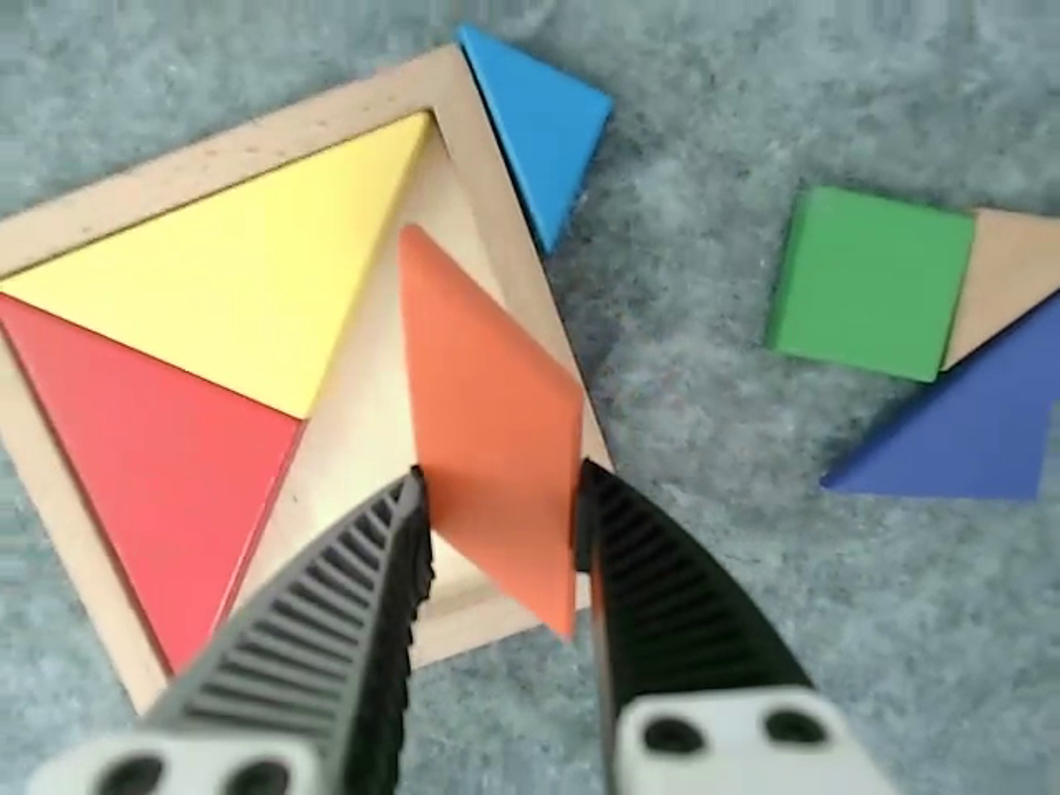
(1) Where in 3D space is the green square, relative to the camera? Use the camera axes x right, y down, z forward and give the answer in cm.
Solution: (6.9, -2.4, 15.0)
